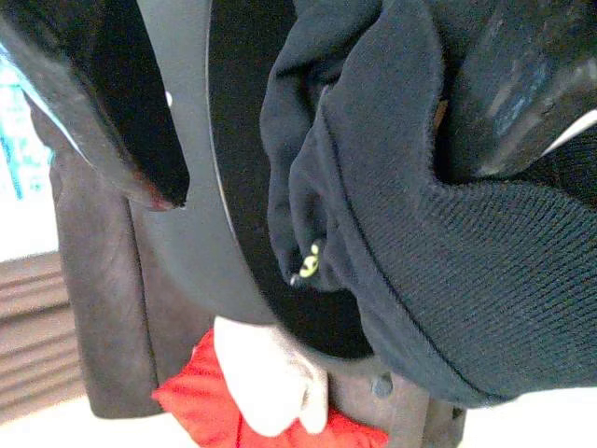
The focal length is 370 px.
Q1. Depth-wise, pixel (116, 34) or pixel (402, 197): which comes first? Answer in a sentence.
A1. That's pixel (116, 34).

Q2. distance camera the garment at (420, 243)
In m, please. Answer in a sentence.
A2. It's about 0.085 m away.

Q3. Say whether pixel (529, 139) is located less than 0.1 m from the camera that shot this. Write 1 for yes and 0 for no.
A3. 1

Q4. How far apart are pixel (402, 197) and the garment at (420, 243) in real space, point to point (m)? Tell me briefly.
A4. 0.011 m

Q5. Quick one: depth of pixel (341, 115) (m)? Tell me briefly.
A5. Approximately 0.108 m.

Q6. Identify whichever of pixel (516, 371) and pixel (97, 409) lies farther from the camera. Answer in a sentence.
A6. Pixel (97, 409) is more distant.

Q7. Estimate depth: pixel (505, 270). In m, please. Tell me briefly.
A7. Maybe 0.076 m.

